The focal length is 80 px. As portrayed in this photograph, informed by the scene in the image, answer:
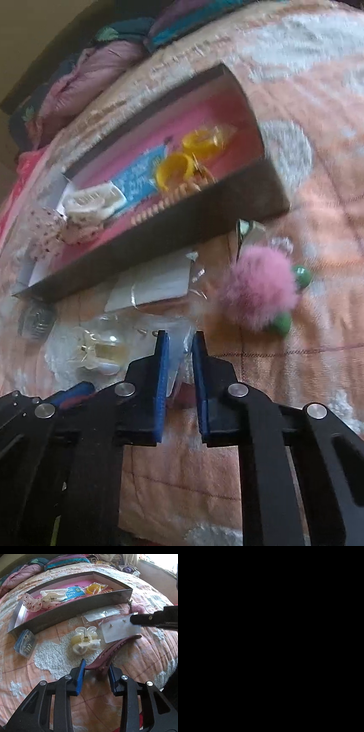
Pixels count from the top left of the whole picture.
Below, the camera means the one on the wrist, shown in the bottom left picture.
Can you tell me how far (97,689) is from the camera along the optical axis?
103 millimetres

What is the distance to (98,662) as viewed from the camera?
0.328 feet

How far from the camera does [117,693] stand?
2.47 inches

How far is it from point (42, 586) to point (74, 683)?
34.2 cm

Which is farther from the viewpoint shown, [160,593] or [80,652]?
[160,593]

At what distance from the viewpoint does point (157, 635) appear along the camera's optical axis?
0.140 metres

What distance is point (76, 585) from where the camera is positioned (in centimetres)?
24.4

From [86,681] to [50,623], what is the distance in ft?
0.389

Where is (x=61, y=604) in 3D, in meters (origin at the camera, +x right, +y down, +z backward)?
(-0.070, -0.094, -0.186)

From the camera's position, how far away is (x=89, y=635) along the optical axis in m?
0.124

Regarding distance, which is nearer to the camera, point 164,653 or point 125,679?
point 125,679

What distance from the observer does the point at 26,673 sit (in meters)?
0.109

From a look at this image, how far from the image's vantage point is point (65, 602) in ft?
0.624

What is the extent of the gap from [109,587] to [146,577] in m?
1.658

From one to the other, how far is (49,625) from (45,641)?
33mm

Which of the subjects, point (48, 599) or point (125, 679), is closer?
point (125, 679)

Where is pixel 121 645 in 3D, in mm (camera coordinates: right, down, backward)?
(48, 5, -117)
